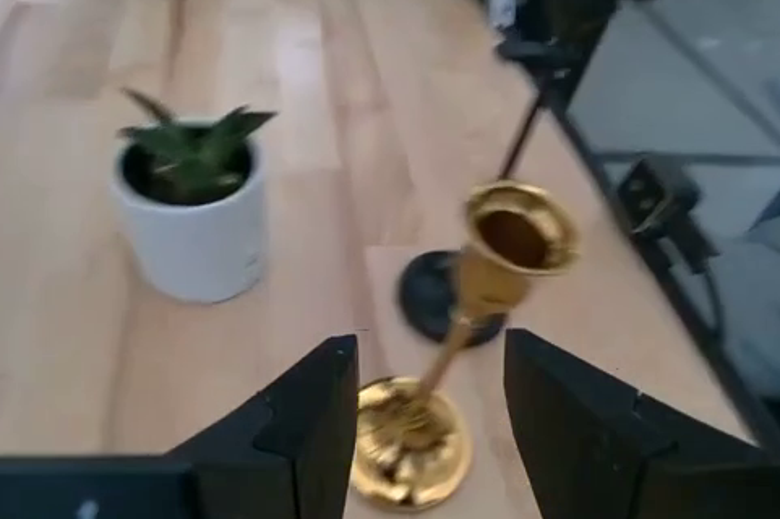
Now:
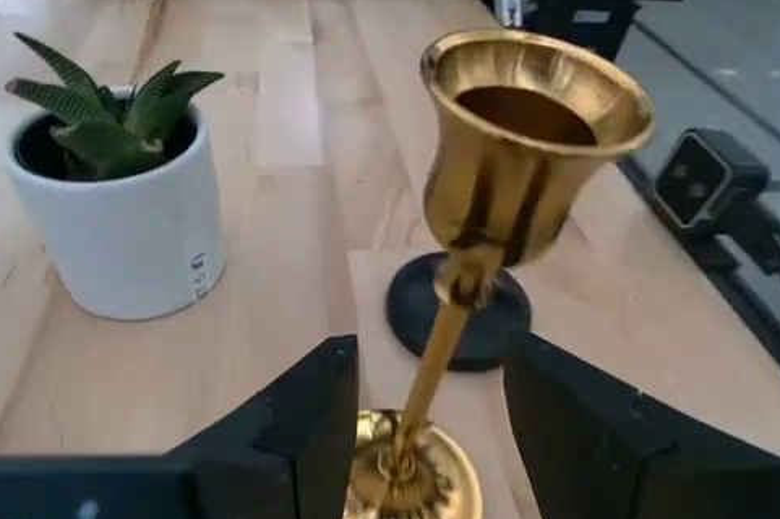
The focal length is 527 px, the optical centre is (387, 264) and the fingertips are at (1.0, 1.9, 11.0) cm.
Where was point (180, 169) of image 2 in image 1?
[246, 196]
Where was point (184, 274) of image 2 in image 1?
[239, 270]
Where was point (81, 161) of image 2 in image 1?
[167, 182]
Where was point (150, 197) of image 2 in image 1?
[223, 218]
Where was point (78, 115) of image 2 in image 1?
[167, 150]
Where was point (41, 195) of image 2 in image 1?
[144, 216]
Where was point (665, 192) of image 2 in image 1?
[623, 199]
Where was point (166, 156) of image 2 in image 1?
[236, 186]
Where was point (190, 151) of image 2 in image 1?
[252, 182]
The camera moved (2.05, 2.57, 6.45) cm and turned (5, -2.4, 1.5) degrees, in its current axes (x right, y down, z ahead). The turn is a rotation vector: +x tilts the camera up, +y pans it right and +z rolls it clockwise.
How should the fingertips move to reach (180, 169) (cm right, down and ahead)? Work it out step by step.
Match in image 1: (246, 196)
Lens distortion: small
Without the rotation = (246, 196) rotated by (-5, 2.4, -1.5) degrees = (269, 246)
Shift in x = 269 - 180 = 89 px
Pixels from centre = 269 - 387 = -118 px
Depth = (focal length · move right - pixels from centre · move ahead) / shift = (527 · 2.05 - (-118) · 6.45) / 89 = (1080.35 - (-761.1)) / 89 = 1841.45 / 89 = 20.7 cm
Right of the camera = (x - centre x) · depth / focal length = (180 - 387) · 20.7 / 527 = -8.1 cm
Down from the camera = (y - centre y) · depth / focal length = (169 - 264) · 20.7 / 527 = -3.7 cm
Offset = (right, down, depth) - fingertips = (-8.1, -3.7, 20.7) - (1.0, 1.9, 11.0) = (-9.1, -5.6, 9.7) cm
Would closing now pinch that exact spot? no
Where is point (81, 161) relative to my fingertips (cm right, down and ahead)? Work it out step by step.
Match in image 1: (167, 182)
Lens distortion: small
Without the rotation = (167, 182) rotated by (-5, 2.4, -1.5) degrees = (193, 235)
Shift in x = 193 - 81 = 112 px
Pixels from centre = 193 - 387 = -194 px
Depth = (focal length · move right - pixels from centre · move ahead) / shift = (527 · 2.05 - (-194) · 6.45) / 112 = (1080.35 - (-1251.3)) / 112 = 2331.65 / 112 = 20.8 cm
Right of the camera = (x - centre x) · depth / focal length = (81 - 387) · 20.8 / 527 = -12.1 cm
Down from the camera = (y - centre y) · depth / focal length = (161 - 264) · 20.8 / 527 = -4.1 cm
Offset = (right, down, depth) - fingertips = (-12.1, -4.1, 20.8) - (1.0, 1.9, 11.0) = (-13.1, -6.0, 9.8) cm
Would closing now pinch that exact spot? no
